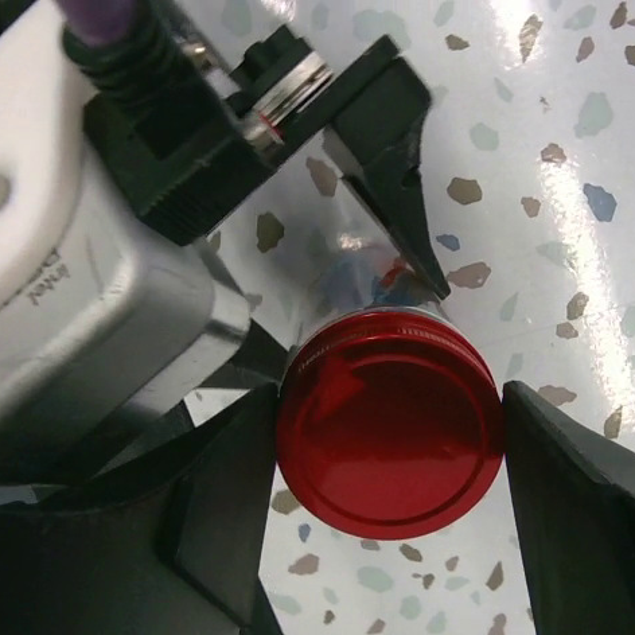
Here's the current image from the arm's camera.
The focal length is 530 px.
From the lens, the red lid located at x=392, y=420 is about 13.8cm away.
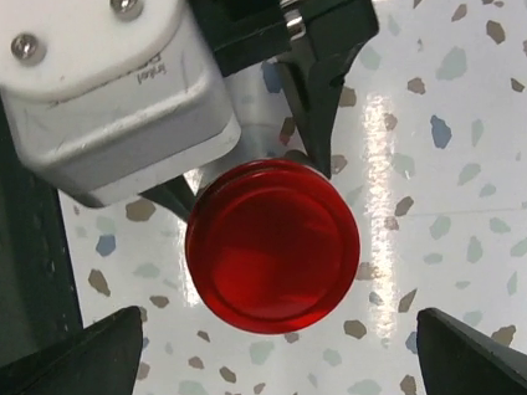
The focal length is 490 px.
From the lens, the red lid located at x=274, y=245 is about 17.3cm away.
